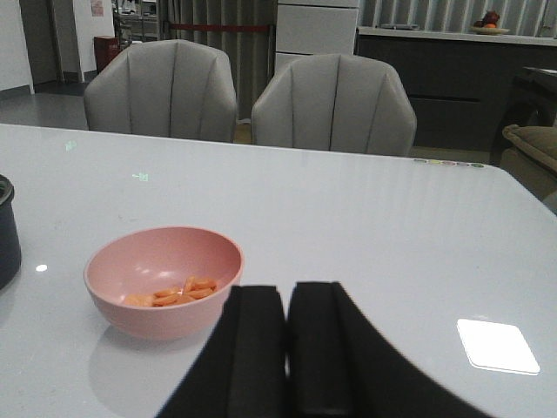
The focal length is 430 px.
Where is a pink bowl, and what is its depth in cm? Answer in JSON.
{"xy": [145, 261], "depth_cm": 42.1}
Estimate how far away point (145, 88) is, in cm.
137.4
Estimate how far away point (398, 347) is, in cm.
37.8
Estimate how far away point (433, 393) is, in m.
0.070
